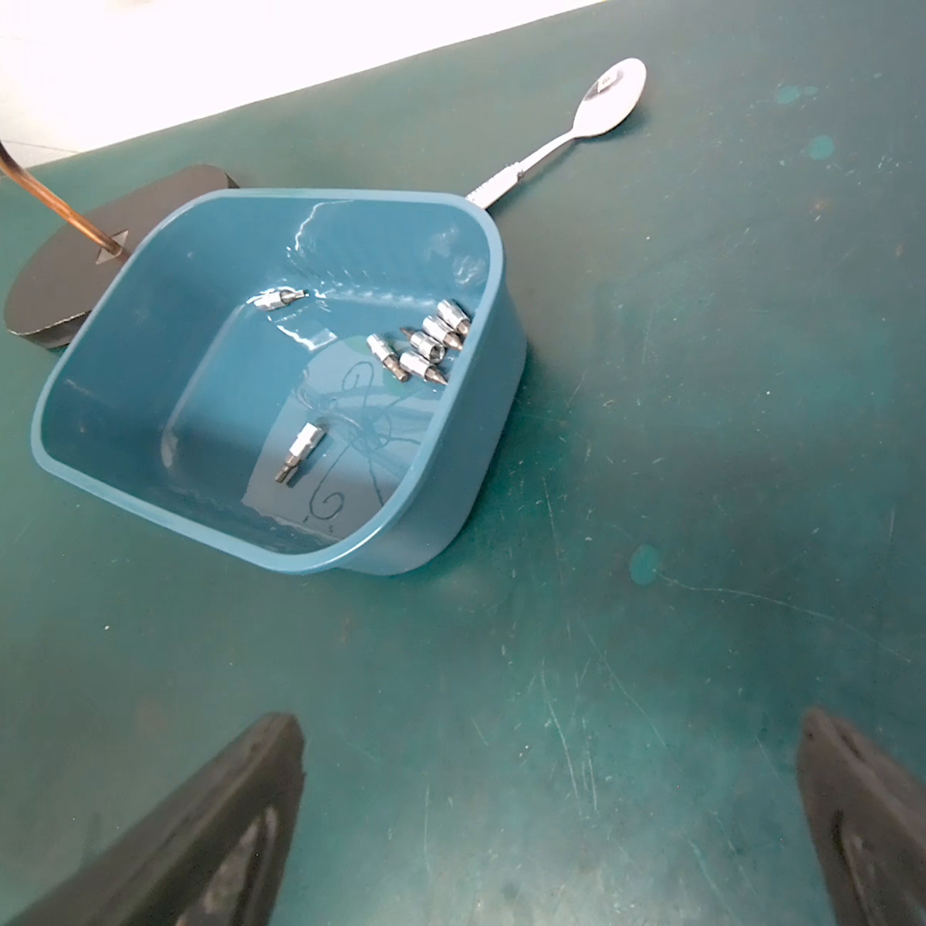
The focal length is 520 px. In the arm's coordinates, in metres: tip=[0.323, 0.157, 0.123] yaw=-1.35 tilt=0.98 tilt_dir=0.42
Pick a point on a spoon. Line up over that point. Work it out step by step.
Spoon: pixel (610, 101)
Going straight down, the gripper lands at: (624, 753)
Gap right in the picture ≈ 0.020 m, ignoring height (the point only appears left of the landing spot because of the viewpoint)
Gap up in the picture ≈ 0.330 m
Picture right, in the arm's axes = (cos(yaw), sin(yaw)) = (cos(-1.35), sin(-1.35)) = (0.219, -0.976)
Picture up, in the arm's axes = (-sin(yaw), cos(yaw)) = (0.976, 0.219)
Move = gap right * picture right + gap up * picture up = 0.020 * (0.219, -0.976) + 0.330 * (0.976, 0.219) = (0.326, 0.053) m
New position = tip + move = (0.323, 0.157) + (0.326, 0.053) = (0.649, 0.210) m
Length of the move = sqrt(0.326^2 + 0.053^2) = 0.330 m
Lined up before the move (within 0.02 m)? 0.330 >= 0.02, so no
